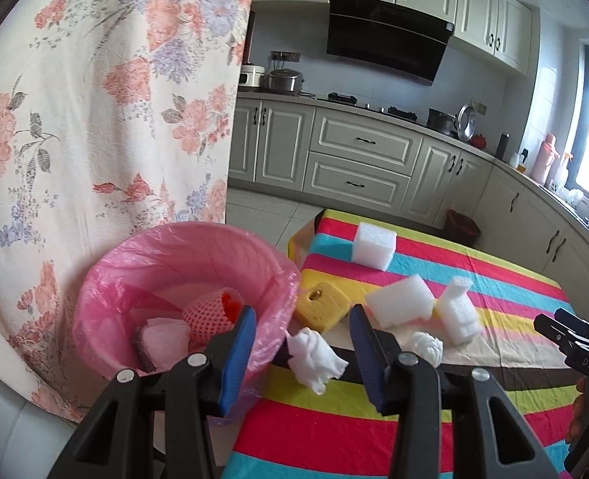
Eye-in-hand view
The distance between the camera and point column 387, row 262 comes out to 406 millimeters.
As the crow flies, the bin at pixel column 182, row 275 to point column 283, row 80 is 1791 millimeters.
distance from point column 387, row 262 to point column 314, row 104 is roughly 1448 millimeters
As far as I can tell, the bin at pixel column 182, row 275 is 372 millimeters from the camera.
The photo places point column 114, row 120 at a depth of 233 millimeters.
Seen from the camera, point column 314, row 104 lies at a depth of 1508 millimeters.
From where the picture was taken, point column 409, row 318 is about 307 millimeters away.
